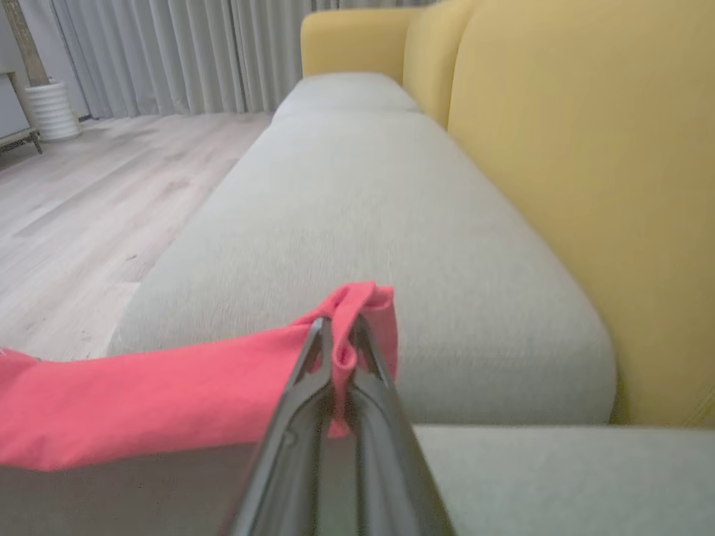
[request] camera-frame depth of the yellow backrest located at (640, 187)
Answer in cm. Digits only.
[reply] 39.8
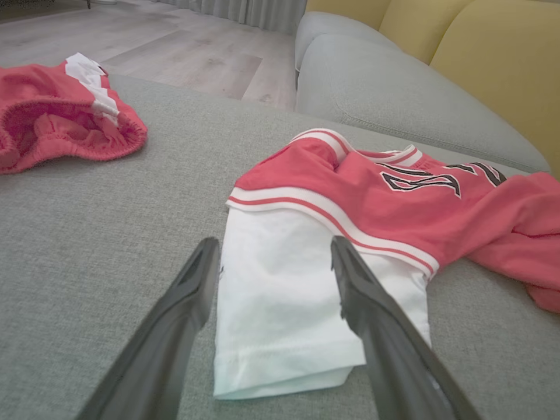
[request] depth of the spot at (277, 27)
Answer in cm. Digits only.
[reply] 325.7
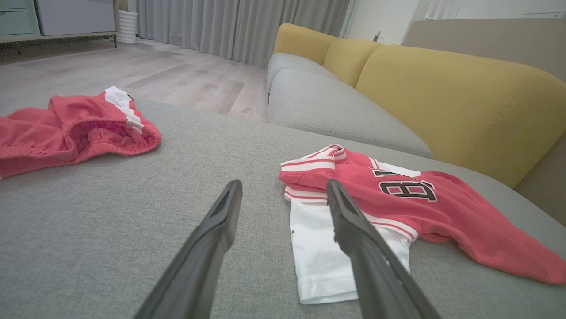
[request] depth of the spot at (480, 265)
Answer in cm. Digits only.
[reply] 24.9
